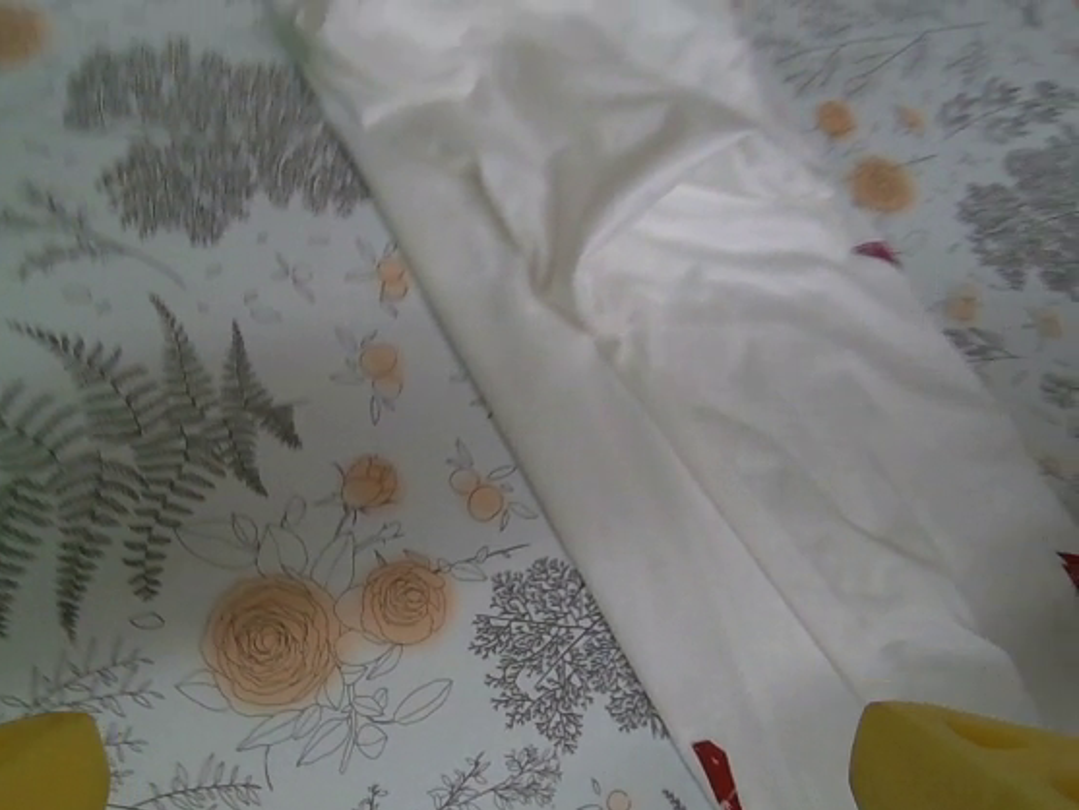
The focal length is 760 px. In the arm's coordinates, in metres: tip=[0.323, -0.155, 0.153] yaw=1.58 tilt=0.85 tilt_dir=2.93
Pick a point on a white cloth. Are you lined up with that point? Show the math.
White cloth: pixel (801, 512)
Spot straight below the gripper: (367, 753)
Offset right in the picture ≈ 0.156 m
Offset up in the picture ≈ 0.081 m
Picture right, in the arm's axes = (cos(yaw), sin(yaw)) = (cos(1.58), sin(1.58)) = (-0.009, 1.000)
Picture up, in the arm's axes = (-sin(yaw), cos(yaw)) = (-1.000, -0.009)
Move = offset right × picture right + offset up × picture up = 0.156 × (-0.009, 1.000) + 0.081 × (-1.000, -0.009) = (-0.082, 0.155) m
Target = tip + move = (0.323, -0.155) + (-0.082, 0.155) = (0.241, 0.000) m
Distance to move = √((-0.082)² + 0.155²) = 0.175 m
Lined up (within 0.02 m)? 0.175 ≥ 0.02, so no
